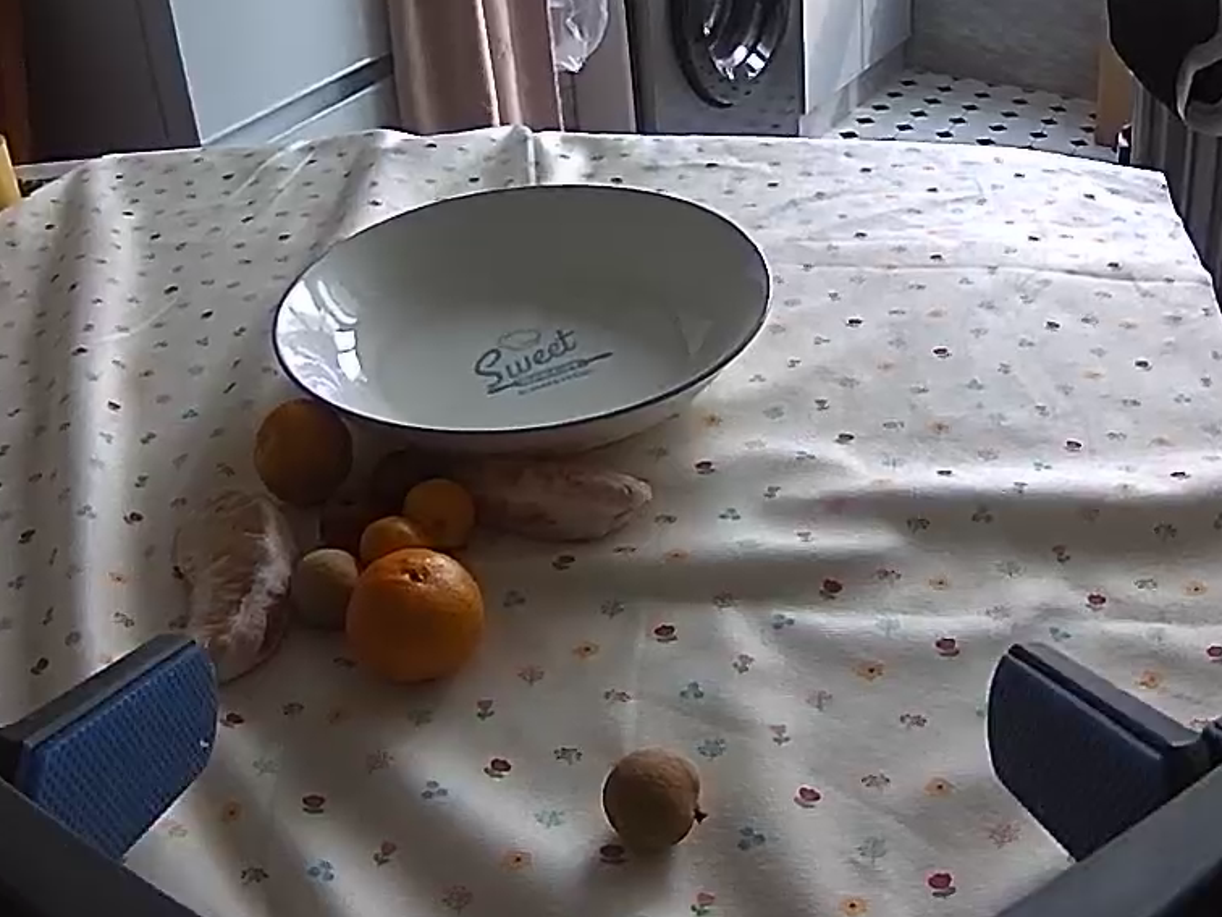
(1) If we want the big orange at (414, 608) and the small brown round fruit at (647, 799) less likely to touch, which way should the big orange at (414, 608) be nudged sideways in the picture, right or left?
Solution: left
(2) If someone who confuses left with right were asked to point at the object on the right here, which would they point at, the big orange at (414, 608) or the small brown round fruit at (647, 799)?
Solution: the big orange
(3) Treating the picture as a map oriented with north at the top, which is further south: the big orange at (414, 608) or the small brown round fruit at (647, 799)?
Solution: the small brown round fruit
